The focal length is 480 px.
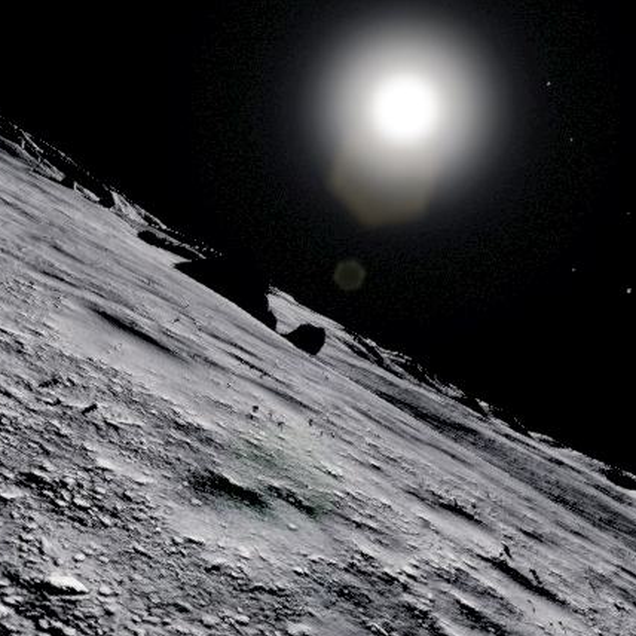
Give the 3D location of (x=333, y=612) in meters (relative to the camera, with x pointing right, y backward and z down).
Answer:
(0.06, -1.73, 1.08)

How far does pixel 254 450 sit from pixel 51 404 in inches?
48.3

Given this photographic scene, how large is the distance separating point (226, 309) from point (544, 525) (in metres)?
9.52

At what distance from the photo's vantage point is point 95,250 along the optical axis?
10.7 metres

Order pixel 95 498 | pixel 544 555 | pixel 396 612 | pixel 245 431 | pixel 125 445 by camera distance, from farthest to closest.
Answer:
pixel 544 555 > pixel 245 431 > pixel 125 445 > pixel 396 612 > pixel 95 498

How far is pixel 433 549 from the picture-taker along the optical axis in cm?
292

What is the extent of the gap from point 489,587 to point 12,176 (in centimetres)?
3243

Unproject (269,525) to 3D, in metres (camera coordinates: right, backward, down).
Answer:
(-0.21, -2.15, 0.94)

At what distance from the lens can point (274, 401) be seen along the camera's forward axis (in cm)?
480

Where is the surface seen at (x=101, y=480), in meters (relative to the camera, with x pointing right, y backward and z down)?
(-0.82, -1.84, 0.62)

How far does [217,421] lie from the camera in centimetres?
325

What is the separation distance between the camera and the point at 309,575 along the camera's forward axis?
6.24ft

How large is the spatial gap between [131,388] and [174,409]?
0.97 ft

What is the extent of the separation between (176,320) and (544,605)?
5412 millimetres

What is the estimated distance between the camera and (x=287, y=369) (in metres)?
7.85

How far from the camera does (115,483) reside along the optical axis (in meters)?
1.86

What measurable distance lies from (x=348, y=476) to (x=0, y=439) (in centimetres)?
237

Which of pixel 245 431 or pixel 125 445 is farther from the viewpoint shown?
pixel 245 431

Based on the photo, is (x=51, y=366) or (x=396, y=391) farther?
(x=396, y=391)

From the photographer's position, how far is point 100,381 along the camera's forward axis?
2884 mm

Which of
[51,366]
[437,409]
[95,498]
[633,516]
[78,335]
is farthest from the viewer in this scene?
[437,409]

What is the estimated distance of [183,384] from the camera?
3.72m

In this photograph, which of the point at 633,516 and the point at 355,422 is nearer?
the point at 355,422
